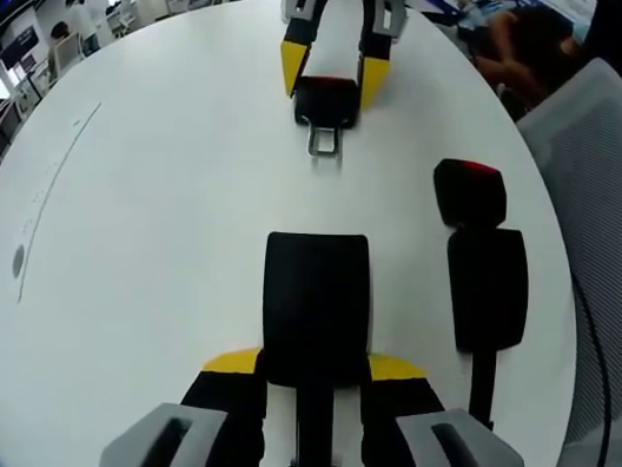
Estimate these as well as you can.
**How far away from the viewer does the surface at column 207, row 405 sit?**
Roughly 60 mm.

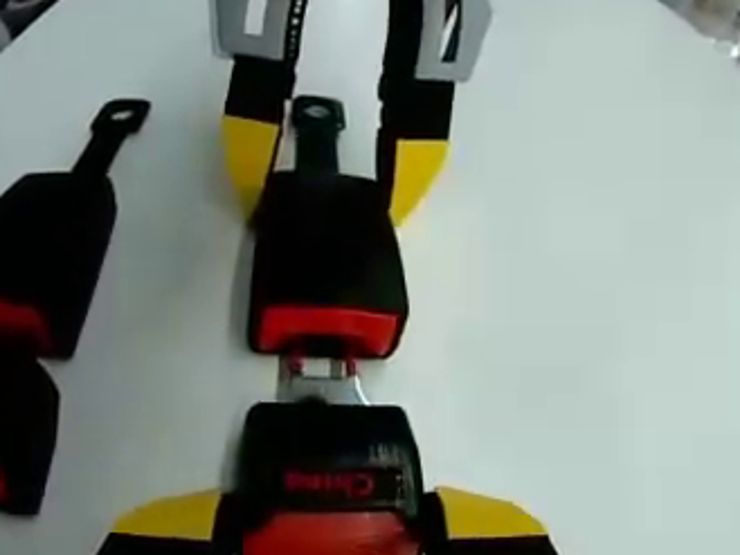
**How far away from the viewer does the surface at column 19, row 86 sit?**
Roughly 232 mm.

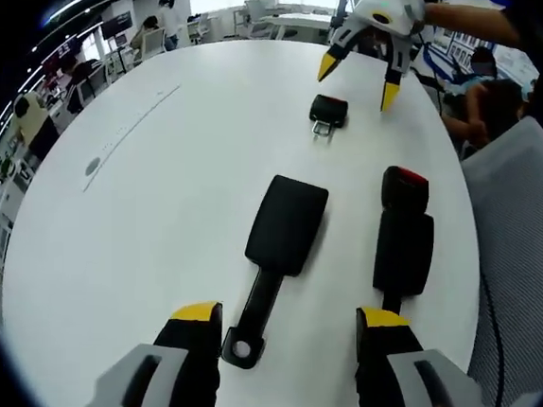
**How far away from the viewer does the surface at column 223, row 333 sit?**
Roughly 131 mm.

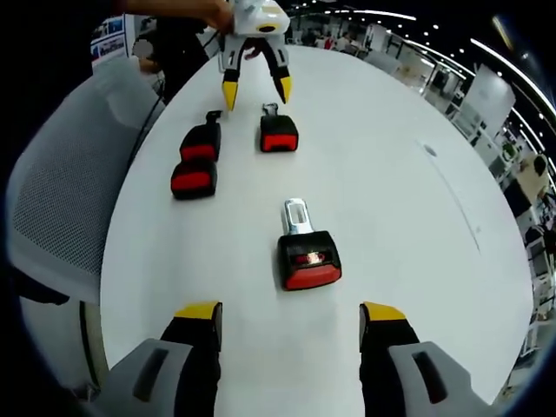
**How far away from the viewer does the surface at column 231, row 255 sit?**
Roughly 170 mm.

